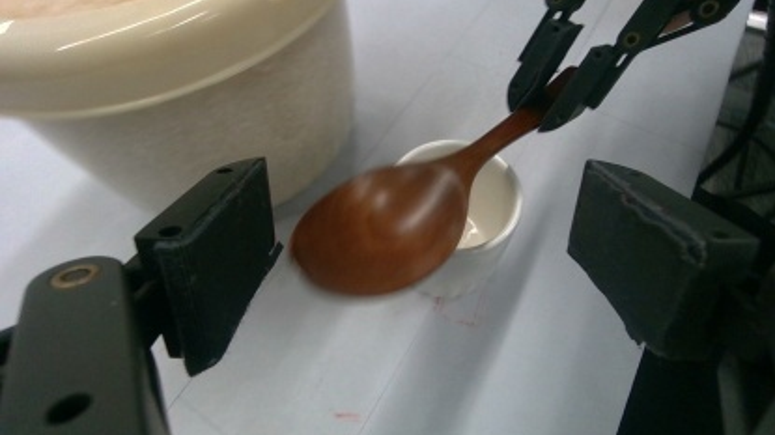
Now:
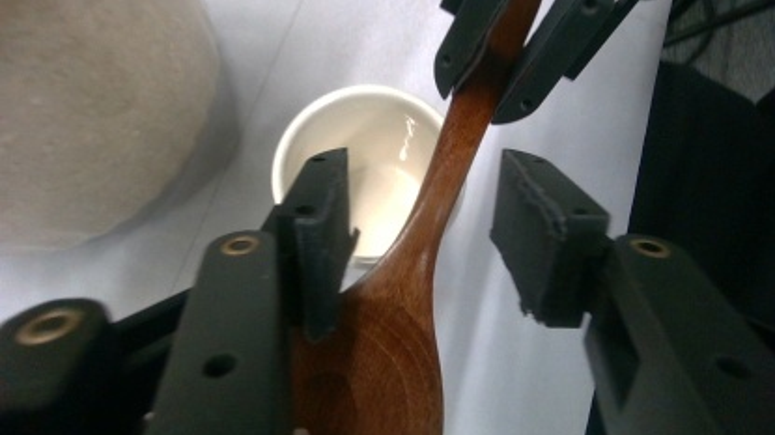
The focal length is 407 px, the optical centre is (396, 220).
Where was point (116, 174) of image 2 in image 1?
[277, 170]
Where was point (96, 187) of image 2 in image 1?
hidden
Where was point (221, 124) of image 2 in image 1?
[341, 164]
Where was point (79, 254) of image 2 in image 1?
hidden
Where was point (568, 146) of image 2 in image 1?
hidden
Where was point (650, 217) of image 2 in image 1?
hidden
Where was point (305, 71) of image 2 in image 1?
[409, 140]
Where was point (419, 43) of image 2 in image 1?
hidden
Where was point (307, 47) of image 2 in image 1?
[414, 125]
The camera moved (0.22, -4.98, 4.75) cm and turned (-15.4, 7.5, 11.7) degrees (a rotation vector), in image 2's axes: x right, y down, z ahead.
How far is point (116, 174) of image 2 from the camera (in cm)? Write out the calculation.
Match in image 1: (277, 170)
Lens distortion: small
With the camera's turn undone = (277, 170) rotated by (15.4, -7.5, -11.7) degrees = (186, 82)
Disparity in y = 82 - 174 = -92 px
Pixels from centre = 82 - 220 = -138 px
Depth = (focal length × move down - pixels from centre × move ahead) / disparity = (407 × (-4.98) - (-138) × 4.75) / (-92) = (-2026.86 - (-655.5)) / (-92) = -1371.36 / (-92) = 14.9 cm
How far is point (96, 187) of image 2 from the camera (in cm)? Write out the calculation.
Match in image 1: hidden, so can't triangulate
Depth by eye ≈ 14.7 cm
